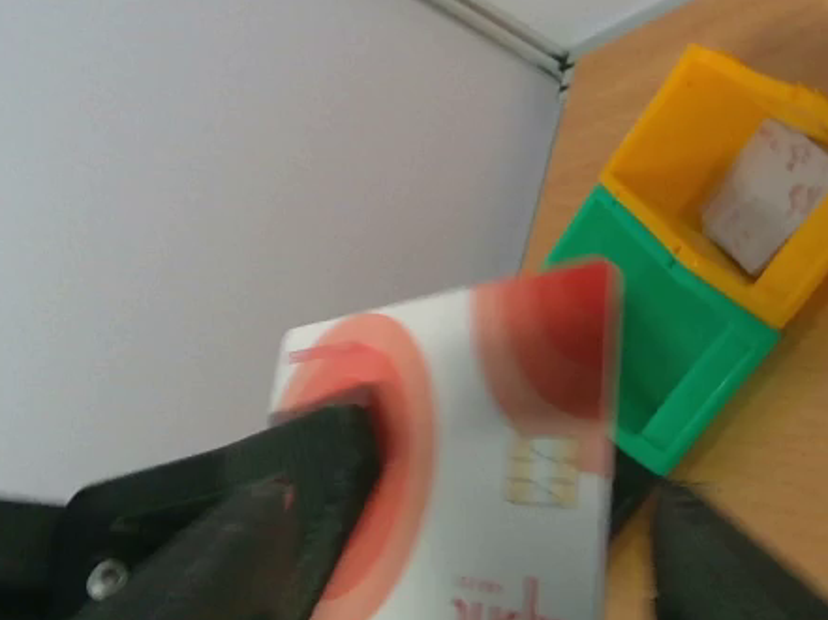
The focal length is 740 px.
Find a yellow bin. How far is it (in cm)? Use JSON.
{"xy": [671, 160], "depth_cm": 55.3}
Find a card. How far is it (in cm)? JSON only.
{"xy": [466, 579], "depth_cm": 10.5}
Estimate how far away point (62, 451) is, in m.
0.615
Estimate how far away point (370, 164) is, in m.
0.777
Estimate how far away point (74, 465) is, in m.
0.617
